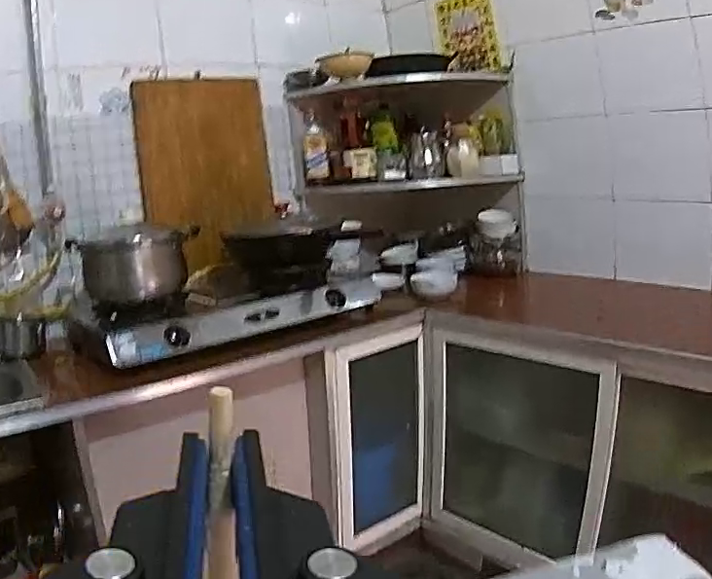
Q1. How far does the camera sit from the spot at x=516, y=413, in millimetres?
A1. 1405 millimetres.

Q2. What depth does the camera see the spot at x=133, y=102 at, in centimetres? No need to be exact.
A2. 154 centimetres.

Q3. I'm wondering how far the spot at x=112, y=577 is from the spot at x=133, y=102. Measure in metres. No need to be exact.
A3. 1.68 metres.

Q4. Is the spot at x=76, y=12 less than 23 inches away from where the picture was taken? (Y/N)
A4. N.

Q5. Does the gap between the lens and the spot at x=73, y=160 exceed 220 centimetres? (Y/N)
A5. N.

